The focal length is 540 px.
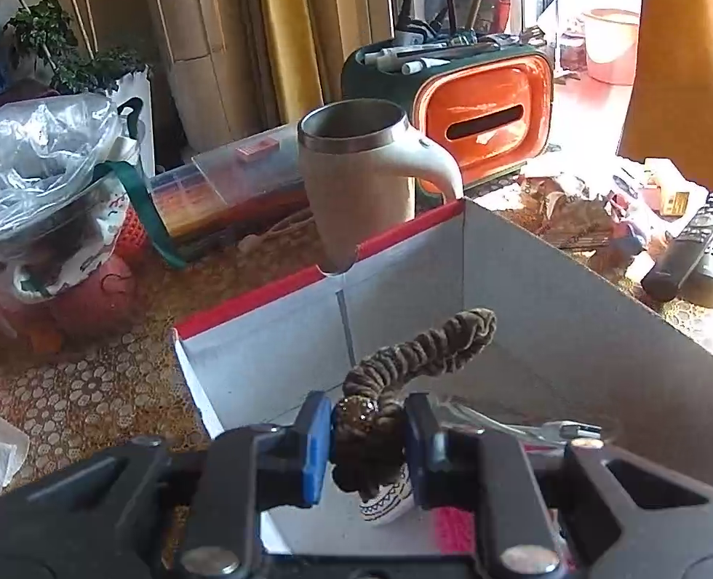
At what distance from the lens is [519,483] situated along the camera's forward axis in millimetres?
78

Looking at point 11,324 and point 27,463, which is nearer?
point 27,463

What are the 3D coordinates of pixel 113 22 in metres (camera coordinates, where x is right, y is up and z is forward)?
(-0.768, 0.829, 1.434)

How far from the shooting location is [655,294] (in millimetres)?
392

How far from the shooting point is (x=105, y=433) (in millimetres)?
363

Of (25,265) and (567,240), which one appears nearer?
(25,265)

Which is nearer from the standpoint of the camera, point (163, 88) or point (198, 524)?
point (198, 524)

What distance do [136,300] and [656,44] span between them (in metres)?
0.86

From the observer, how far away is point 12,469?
333mm

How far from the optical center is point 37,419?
1.236 feet

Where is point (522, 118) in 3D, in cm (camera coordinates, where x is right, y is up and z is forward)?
(17.0, 17.7, 52.3)

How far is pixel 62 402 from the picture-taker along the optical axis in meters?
0.39

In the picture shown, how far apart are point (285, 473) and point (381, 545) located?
0.21 m

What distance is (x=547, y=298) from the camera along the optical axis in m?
0.30

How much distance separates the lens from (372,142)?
0.38m

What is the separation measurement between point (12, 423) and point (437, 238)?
1.204ft

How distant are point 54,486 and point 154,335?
0.39 metres
